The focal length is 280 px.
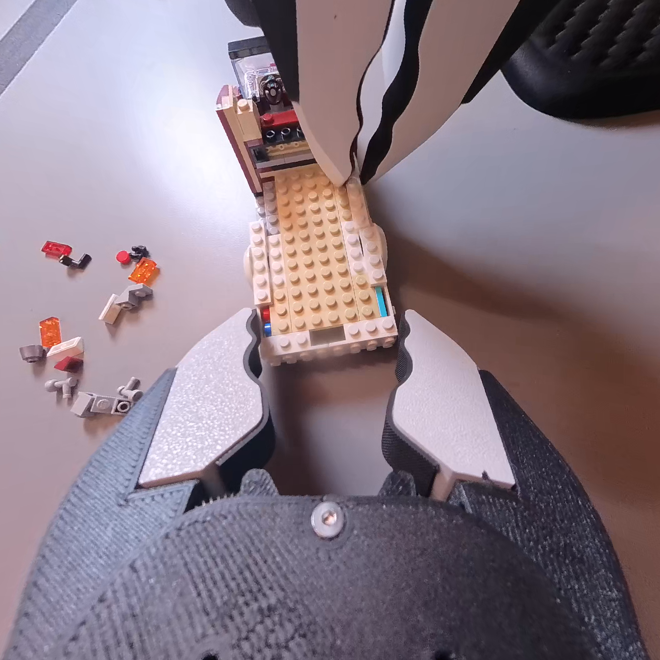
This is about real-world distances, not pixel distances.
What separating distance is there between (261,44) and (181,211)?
0.330ft

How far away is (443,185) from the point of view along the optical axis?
0.569 ft

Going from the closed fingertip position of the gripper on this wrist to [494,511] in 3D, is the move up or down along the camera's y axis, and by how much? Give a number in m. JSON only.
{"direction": "down", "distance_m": 0.045}

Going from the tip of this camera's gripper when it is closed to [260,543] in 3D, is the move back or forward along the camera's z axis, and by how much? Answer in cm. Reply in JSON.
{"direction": "back", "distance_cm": 9.7}

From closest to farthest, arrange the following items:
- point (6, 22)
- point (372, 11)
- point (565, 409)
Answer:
point (372, 11) → point (565, 409) → point (6, 22)

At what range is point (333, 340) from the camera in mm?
132

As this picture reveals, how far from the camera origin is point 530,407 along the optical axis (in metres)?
0.13

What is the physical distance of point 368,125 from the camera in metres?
0.19

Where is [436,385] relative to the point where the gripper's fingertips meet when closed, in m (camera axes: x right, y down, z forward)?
(0.033, 0.026, -0.060)

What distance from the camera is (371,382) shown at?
0.14m

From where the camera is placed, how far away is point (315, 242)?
0.476 ft

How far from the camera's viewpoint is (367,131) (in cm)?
19.2

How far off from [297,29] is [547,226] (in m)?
0.16

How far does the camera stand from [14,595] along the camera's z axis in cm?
12.2

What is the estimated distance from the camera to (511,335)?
0.14 metres

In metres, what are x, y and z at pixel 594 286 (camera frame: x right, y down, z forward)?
(0.140, -0.023, 0.146)

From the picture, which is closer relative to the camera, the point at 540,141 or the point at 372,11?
the point at 372,11

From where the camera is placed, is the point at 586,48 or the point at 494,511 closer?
the point at 494,511

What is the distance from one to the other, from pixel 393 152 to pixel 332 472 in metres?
0.15

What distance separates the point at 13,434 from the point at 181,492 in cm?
16.2

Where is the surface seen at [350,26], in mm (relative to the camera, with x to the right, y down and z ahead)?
(6, -88, 80)

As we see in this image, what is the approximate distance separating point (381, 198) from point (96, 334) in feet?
0.61

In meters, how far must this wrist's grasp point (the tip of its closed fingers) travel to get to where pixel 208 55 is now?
0.26

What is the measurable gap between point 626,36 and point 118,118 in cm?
35.2

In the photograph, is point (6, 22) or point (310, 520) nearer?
point (310, 520)

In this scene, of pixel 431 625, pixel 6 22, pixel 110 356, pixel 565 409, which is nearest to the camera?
pixel 431 625

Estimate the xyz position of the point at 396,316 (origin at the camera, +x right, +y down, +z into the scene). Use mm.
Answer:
(36, -8, 150)
